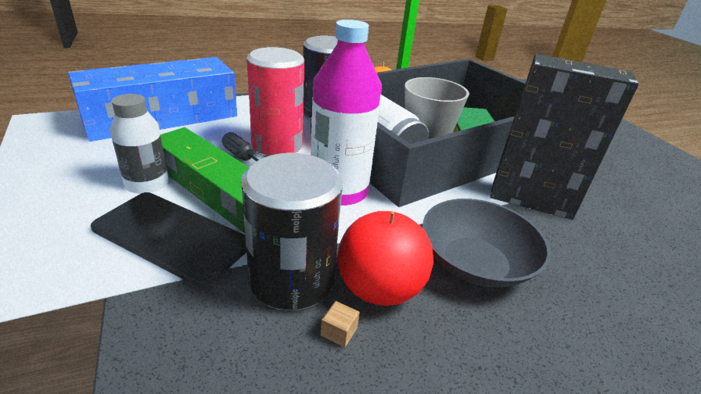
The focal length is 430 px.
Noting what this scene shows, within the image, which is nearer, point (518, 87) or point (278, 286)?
point (278, 286)

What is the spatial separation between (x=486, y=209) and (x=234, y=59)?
255.6cm

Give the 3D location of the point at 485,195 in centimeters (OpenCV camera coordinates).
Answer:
(16.2, -0.1, 51.8)

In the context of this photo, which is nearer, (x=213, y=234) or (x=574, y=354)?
(x=574, y=354)

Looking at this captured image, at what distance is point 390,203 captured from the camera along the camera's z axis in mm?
489

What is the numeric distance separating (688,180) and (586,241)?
0.26 m

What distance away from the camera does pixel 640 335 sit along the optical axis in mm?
363

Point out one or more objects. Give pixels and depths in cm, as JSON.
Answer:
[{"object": "box", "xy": [561, 134], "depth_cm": 44.7}, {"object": "bottle", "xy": [138, 145], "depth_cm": 43.3}, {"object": "phone", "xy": [172, 238], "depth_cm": 40.0}]

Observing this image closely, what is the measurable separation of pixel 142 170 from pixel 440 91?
1.294ft

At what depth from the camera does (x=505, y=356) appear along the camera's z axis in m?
0.34

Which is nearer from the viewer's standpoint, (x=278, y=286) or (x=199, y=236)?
(x=278, y=286)

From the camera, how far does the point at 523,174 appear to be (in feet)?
1.59

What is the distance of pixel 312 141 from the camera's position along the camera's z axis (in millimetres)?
456

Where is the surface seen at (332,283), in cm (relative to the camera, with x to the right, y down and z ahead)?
(-1.5, 7.4, 37.0)

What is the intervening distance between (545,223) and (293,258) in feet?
1.02

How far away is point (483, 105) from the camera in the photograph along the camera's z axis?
2.334 feet

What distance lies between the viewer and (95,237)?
0.40 m

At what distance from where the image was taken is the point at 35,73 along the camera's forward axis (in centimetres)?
225.4
